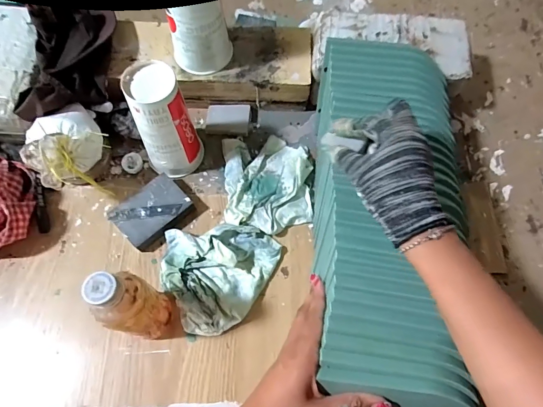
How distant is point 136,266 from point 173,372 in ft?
0.483

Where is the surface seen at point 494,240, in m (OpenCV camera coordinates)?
(0.319, 0.053, 0.524)

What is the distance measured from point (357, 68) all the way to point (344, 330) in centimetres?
33.0

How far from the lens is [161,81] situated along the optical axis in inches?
16.74

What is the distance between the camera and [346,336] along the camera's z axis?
34.7 centimetres

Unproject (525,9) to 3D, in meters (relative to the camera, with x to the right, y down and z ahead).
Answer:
(0.480, -0.368, 0.693)

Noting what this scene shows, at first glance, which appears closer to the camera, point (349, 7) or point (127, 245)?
point (127, 245)

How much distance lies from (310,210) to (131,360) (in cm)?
30.5

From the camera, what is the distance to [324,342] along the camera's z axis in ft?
1.126

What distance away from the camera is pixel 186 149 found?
51.7 cm

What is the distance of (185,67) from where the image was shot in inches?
21.34

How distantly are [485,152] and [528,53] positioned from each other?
23.5 cm

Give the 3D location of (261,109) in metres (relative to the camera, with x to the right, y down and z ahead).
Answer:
(-0.017, -0.155, 0.605)

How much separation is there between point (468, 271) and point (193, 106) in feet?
1.528

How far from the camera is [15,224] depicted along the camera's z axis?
0.470 meters

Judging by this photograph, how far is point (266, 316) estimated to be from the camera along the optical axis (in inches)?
18.76

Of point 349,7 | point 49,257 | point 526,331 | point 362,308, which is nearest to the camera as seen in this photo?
point 526,331

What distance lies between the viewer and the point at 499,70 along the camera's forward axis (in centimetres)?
64.2

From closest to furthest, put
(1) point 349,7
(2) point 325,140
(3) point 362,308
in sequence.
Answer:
1. (3) point 362,308
2. (2) point 325,140
3. (1) point 349,7

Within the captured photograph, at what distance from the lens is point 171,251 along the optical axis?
49.6 cm

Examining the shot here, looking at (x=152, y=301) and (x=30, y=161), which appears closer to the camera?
(x=152, y=301)

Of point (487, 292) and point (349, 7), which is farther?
point (349, 7)

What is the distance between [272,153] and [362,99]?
6.65 inches
